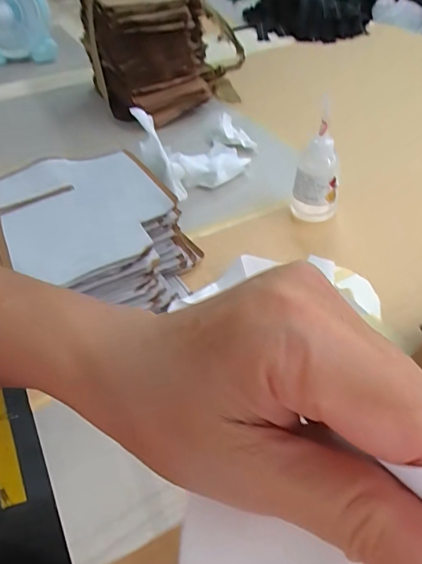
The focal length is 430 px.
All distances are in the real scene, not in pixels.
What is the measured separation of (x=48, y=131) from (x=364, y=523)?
3.893 ft

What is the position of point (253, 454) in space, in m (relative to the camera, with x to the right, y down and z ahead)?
(0.011, 0.044, 0.110)

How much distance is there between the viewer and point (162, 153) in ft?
2.130

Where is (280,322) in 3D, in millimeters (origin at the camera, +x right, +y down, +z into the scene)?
(16, 9, 100)

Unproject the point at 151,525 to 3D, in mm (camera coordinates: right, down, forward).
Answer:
(-47, 191, 336)

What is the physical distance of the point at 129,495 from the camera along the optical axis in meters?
0.353

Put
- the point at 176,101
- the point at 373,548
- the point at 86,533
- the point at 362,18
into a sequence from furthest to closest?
the point at 362,18 → the point at 176,101 → the point at 86,533 → the point at 373,548

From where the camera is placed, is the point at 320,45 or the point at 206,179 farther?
the point at 320,45

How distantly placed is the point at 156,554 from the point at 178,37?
803 mm

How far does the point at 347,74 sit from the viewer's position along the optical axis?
1.225 metres

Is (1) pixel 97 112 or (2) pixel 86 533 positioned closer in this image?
(2) pixel 86 533

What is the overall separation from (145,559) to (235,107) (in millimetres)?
870

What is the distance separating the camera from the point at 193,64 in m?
0.852

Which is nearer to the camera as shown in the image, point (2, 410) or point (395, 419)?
point (395, 419)

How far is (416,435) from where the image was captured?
0.298ft

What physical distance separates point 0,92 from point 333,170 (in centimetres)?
83.5

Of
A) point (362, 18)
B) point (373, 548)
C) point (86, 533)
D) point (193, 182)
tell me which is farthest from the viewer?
point (362, 18)

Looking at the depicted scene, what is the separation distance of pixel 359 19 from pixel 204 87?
64.4 centimetres

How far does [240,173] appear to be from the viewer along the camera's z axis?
0.733 m

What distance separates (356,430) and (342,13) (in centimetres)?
135.1

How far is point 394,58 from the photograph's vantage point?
117.6 cm

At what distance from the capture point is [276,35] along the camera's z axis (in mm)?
1235

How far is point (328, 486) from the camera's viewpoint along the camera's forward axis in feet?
0.330
